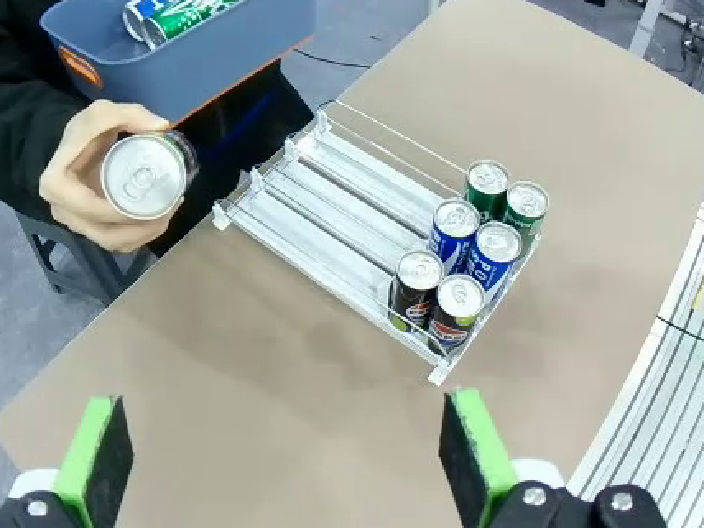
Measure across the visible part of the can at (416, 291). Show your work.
Actual size ≈ 4.5 cm
Opposite edges: (394, 283), (432, 297)
Apparent size = √((432 - 394)² + (297 - 283)²) = 40 px
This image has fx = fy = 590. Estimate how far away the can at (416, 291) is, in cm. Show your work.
Distance from the camera = focal length · actual size / apparent size = 590 · 4.5 / 40 = 66.4 cm
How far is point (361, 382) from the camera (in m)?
0.682
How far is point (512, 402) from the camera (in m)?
0.650
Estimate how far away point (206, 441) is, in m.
0.653
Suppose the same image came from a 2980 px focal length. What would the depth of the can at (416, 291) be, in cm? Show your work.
Distance from the camera = focal length · actual size / apparent size = 2980 · 4.5 / 40 = 335.2 cm
